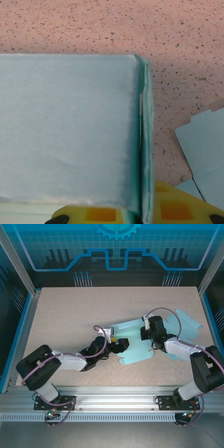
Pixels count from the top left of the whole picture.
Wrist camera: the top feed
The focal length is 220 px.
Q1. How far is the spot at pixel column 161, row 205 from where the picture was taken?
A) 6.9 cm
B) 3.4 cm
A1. A

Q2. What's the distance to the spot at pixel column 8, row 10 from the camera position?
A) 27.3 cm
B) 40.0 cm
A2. A

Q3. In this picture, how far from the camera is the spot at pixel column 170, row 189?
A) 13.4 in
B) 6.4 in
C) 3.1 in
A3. C

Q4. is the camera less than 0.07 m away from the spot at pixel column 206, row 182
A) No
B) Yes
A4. A

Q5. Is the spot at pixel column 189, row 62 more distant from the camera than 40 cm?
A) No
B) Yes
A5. A

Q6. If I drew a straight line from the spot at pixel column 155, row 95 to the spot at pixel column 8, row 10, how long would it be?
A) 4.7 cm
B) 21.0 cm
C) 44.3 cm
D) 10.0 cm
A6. B

